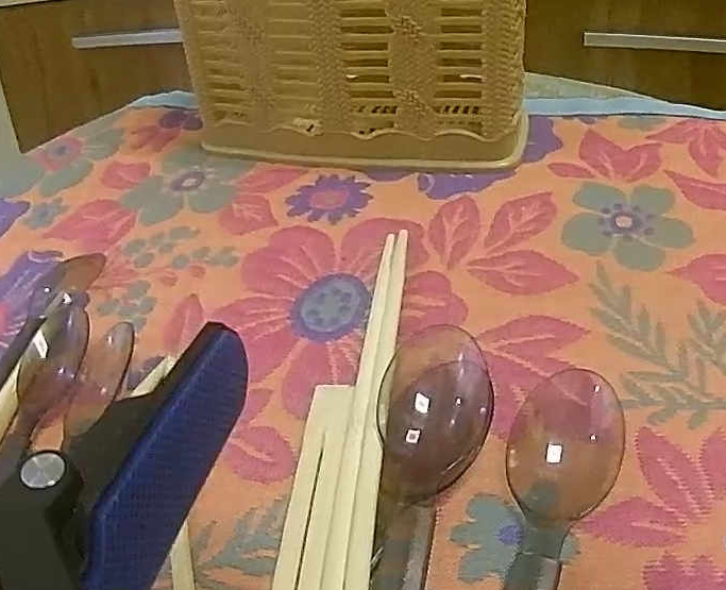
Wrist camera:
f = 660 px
| range to the spot at (602, 185) | 12 inches |
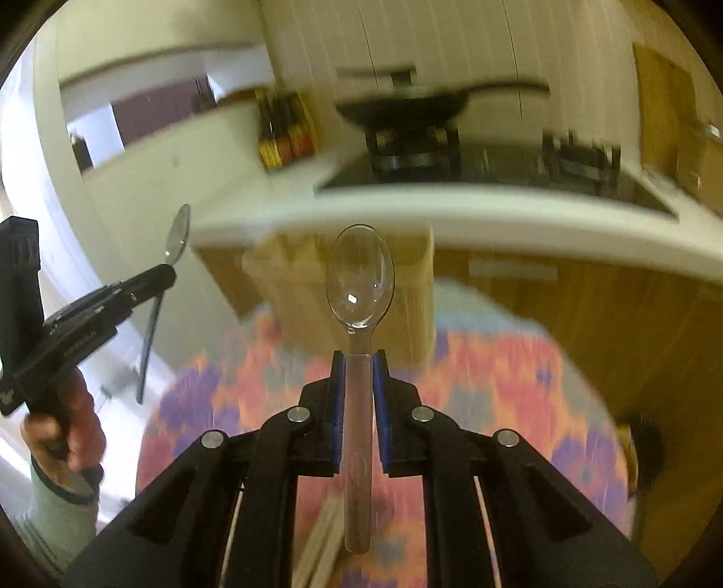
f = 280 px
| range to the spot at (432, 519) | 2 inches |
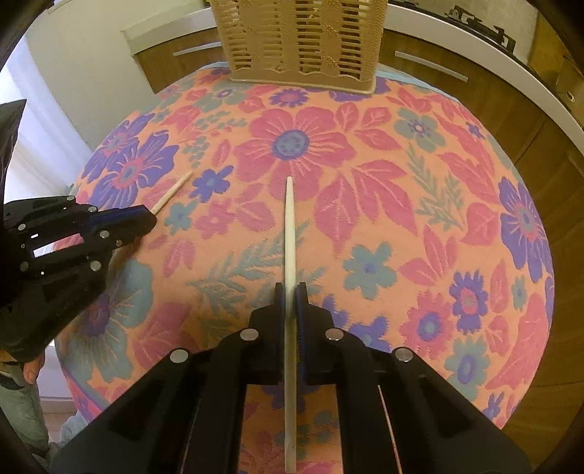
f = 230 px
| range to the spot at (304, 213) | 6 inches |
